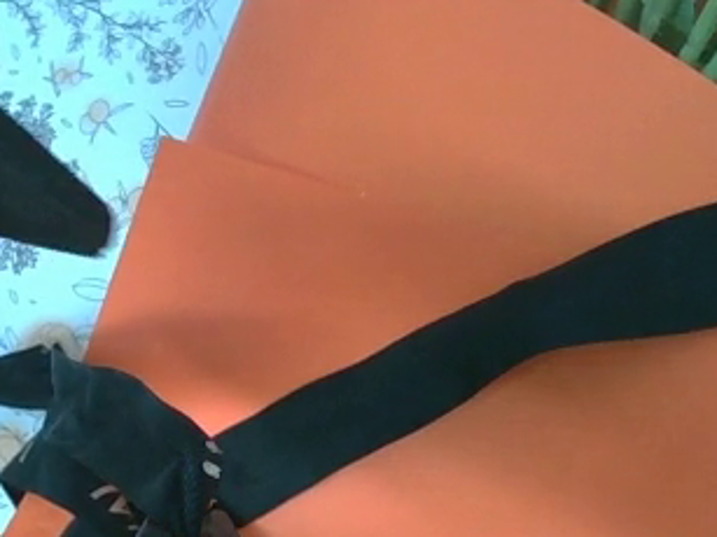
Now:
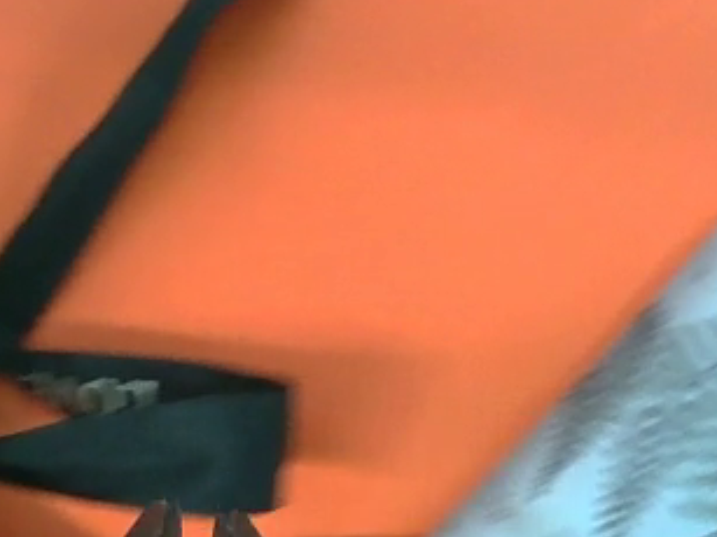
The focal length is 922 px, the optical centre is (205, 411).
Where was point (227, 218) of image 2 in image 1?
out of view
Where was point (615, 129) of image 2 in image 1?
out of view
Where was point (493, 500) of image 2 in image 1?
out of view
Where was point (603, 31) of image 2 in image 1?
out of view
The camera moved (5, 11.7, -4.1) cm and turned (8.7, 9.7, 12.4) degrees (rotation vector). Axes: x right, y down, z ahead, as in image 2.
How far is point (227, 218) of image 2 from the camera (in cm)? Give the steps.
In image 1: out of view, so can't triangulate
Depth by eye ≈ 24.2 cm
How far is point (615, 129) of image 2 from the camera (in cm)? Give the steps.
In image 1: out of view, so can't triangulate
Depth by eye ≈ 21.1 cm
